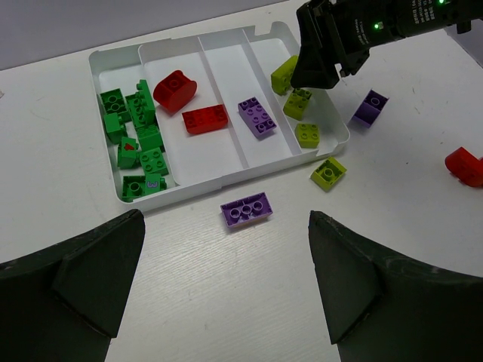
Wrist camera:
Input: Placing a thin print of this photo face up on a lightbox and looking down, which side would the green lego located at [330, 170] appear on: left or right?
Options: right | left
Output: right
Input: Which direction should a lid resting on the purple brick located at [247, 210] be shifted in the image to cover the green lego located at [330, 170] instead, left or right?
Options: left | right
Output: right
